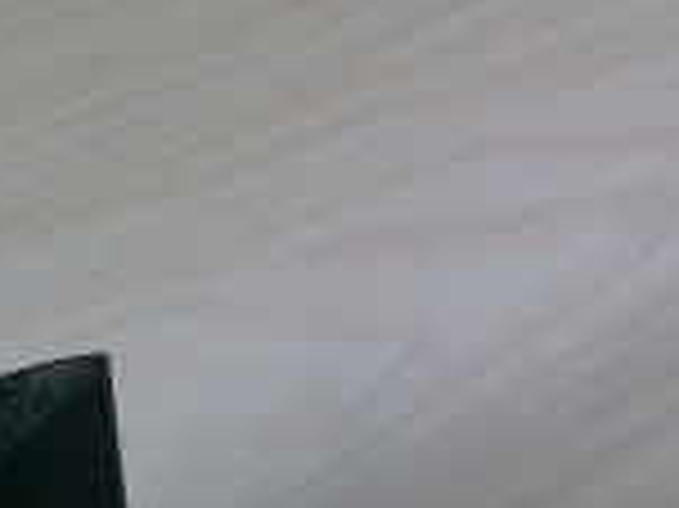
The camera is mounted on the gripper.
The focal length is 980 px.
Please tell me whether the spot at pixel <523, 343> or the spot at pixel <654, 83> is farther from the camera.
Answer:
Between the spot at pixel <523, 343> and the spot at pixel <654, 83>, the object deeper in the scene is the spot at pixel <654, 83>.
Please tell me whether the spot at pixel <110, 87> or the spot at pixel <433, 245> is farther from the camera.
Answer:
Between the spot at pixel <110, 87> and the spot at pixel <433, 245>, the object deeper in the scene is the spot at pixel <110, 87>.
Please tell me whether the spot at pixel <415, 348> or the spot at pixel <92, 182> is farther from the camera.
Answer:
Between the spot at pixel <415, 348> and the spot at pixel <92, 182>, the object deeper in the scene is the spot at pixel <92, 182>.
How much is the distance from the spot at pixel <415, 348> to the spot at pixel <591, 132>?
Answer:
From the spot at pixel <415, 348> to the spot at pixel <591, 132> it is 0.06 m.
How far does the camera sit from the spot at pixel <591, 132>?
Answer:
Judging by eye, the spot at pixel <591, 132> is 0.18 m from the camera.
